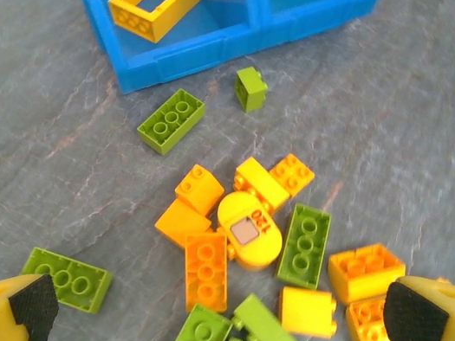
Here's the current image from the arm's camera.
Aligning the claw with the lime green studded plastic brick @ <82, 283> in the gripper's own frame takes 10.8 cm left and 12.7 cm down.
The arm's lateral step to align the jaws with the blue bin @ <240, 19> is 1.9 cm right.
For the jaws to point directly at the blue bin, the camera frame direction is up.
